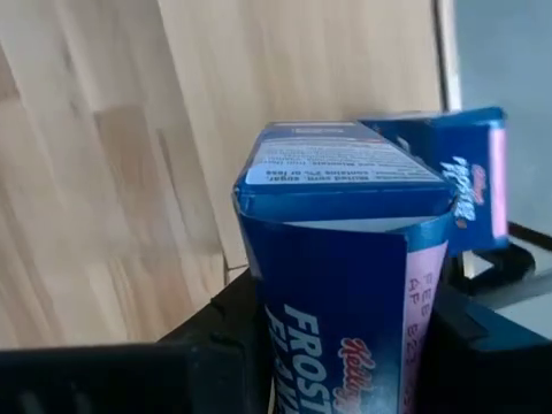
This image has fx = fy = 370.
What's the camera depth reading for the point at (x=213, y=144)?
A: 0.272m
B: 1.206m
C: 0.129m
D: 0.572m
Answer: A
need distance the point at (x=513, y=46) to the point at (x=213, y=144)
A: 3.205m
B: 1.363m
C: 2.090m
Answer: B
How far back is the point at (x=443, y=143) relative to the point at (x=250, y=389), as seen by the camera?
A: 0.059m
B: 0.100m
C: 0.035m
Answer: B
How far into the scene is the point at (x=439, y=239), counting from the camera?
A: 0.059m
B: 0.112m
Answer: A
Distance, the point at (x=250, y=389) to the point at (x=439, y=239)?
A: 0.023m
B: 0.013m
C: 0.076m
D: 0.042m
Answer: D
